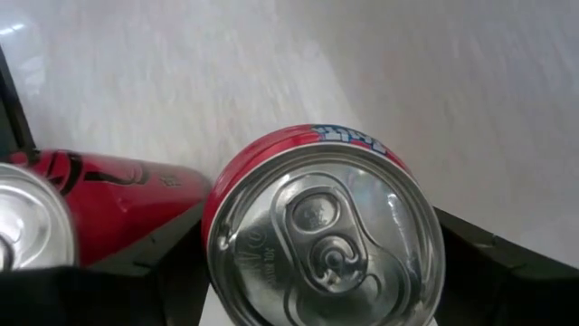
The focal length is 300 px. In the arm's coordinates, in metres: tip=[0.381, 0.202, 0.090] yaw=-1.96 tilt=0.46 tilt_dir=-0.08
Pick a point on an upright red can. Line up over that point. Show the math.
Upright red can: at (327, 240)
Going straight down, the gripper lands at: (317, 210)
Gap right in the picture ≈ 0.005 m
Gap up in the picture ≈ -0.003 m
Picture right, in the arm's axes = (cos(yaw), sin(yaw)) = (cos(-1.96), sin(-1.96)) = (-0.379, -0.925)
Picture up, in the arm's axes = (-sin(yaw), cos(yaw)) = (0.925, -0.379)
Move = gap right * picture right + gap up * picture up = 0.005 * (-0.379, -0.925) + (-0.003) * (0.925, -0.379) = (-0.005, -0.003) m
Target = tip + move = (0.381, 0.202) + (-0.005, -0.003) = (0.376, 0.199) m
Distance to move = sqrt((-0.005)^2 + (-0.003)^2) = 0.006 m
Lined up to begin with (within 0.02 m)? 0.006 < 0.02, so yes
